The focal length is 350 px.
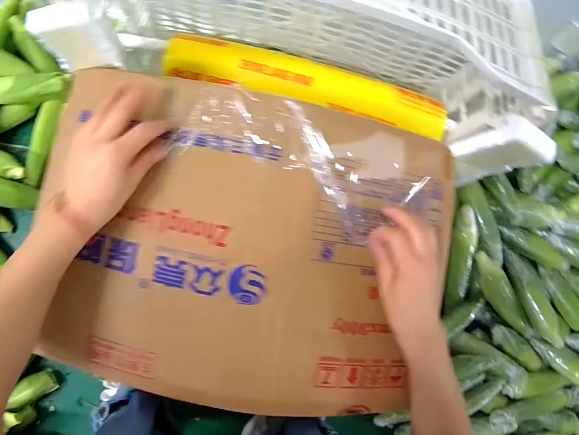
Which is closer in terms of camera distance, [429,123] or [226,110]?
[226,110]

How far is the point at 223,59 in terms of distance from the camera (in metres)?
0.432

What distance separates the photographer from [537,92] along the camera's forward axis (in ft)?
0.895

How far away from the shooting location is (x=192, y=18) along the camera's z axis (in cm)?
44.9

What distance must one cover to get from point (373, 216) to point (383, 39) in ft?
0.797

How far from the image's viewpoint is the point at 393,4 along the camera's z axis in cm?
26.0

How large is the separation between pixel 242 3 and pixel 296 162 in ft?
0.789

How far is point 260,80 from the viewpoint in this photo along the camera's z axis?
43.9cm

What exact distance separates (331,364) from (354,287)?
87 millimetres

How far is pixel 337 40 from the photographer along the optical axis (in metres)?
0.454

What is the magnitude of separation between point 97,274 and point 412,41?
484mm

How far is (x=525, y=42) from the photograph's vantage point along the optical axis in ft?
0.931

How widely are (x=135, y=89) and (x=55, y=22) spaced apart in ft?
0.372

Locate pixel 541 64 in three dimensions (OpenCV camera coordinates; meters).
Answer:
(0.283, -0.150, 0.283)

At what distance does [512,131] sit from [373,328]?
25.5 cm

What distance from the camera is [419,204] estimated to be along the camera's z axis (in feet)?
1.335

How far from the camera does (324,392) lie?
1.143ft

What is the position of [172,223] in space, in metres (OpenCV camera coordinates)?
(-0.117, 0.007, 0.343)

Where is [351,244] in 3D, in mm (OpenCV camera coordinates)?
(67, 30, 378)
